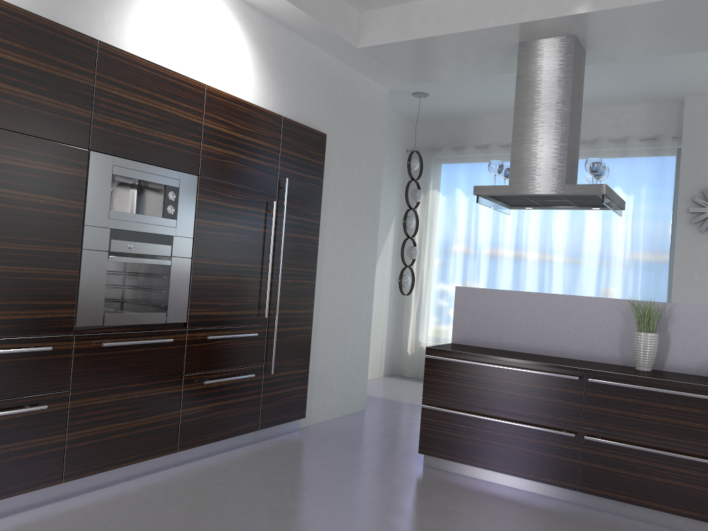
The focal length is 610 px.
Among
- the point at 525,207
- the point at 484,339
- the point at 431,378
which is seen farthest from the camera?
the point at 525,207

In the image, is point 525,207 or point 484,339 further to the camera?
point 525,207

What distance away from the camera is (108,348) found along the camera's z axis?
3.48 m

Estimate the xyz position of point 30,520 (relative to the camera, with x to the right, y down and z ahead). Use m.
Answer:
(-1.60, 1.26, 3.03)

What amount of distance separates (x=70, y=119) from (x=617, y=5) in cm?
343

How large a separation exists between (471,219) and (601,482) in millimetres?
4559

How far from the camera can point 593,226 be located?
708 centimetres

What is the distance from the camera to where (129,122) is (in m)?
3.52

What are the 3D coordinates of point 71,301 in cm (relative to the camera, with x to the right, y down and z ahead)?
(-151, 19, 327)

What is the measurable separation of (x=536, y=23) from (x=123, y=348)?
3.52m

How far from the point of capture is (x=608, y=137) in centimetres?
704

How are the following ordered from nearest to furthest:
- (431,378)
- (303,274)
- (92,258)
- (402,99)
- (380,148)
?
(92,258) → (431,378) → (303,274) → (380,148) → (402,99)

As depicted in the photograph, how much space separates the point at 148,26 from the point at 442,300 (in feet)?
17.5

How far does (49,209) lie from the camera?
3.14 meters

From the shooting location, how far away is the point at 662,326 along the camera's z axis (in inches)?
158

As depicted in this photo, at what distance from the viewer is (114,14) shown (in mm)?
3464

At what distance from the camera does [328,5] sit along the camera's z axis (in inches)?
185

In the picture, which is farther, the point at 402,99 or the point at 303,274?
the point at 402,99

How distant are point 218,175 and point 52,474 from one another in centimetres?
205

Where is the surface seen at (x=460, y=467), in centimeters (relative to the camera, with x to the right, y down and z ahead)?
(74, 141, 428)

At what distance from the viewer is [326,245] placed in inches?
212

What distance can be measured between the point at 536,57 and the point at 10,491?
4383 mm

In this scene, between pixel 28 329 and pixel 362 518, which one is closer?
pixel 28 329
